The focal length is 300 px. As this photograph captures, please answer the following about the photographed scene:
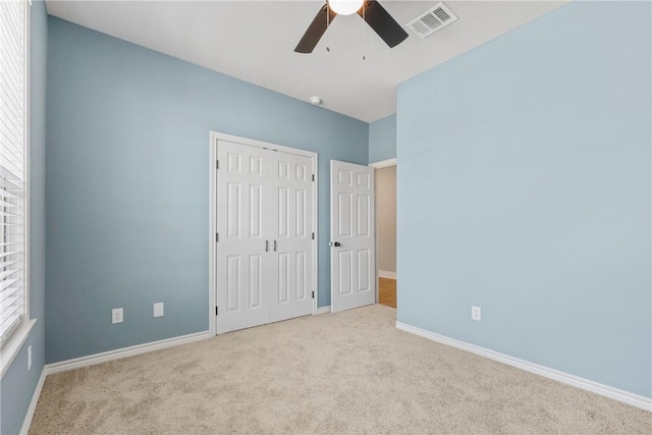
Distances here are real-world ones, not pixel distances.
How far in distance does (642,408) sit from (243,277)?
3.22 m

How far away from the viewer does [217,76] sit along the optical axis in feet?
10.3

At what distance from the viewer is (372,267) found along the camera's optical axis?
4434mm

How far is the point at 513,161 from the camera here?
2.45 meters

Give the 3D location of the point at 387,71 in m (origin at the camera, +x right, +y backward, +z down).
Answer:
(0.64, -3.12, -1.51)

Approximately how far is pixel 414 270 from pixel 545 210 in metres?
1.31

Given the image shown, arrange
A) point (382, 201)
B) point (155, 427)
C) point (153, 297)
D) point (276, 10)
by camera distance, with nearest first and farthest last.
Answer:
point (155, 427)
point (276, 10)
point (153, 297)
point (382, 201)

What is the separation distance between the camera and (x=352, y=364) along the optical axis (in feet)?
7.93

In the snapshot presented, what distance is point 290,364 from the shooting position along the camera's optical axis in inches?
95.1

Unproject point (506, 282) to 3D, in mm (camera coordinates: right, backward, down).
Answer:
(1491, -2477, 537)

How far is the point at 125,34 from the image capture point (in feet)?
8.31

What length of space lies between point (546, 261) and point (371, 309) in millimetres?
2302

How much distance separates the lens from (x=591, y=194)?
6.77 feet

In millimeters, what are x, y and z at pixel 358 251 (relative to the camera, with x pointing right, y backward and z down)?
(454, -4250, 476)

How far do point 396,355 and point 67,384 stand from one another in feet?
8.11

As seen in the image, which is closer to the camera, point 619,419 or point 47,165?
point 619,419

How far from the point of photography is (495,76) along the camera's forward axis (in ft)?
8.45

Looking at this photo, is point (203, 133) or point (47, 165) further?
point (203, 133)

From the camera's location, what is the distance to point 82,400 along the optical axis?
75.1 inches

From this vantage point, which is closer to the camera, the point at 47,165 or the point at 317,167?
the point at 47,165

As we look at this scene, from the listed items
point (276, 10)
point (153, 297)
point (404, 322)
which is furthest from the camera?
point (404, 322)

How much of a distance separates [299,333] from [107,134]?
8.29ft

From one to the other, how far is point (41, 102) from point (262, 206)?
1.95m
